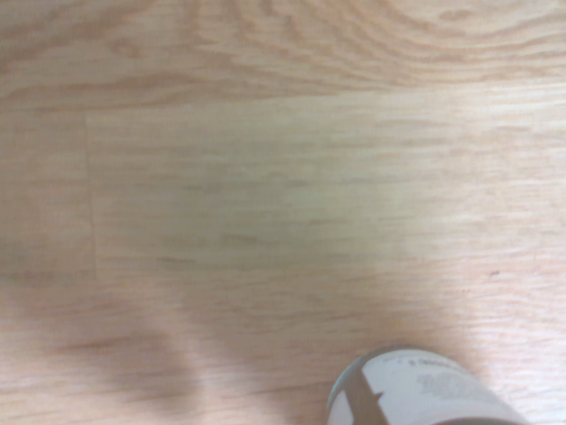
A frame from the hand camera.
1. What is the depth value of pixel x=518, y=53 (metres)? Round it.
about 0.17 m
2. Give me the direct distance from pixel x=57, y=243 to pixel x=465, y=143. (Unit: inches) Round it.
about 5 in
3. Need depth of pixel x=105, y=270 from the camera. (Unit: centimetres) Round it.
about 17 cm
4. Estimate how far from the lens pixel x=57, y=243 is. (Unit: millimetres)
about 165 mm
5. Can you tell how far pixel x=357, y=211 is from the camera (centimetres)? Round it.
about 17 cm
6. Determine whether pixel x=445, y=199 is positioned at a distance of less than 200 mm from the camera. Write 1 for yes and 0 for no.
1
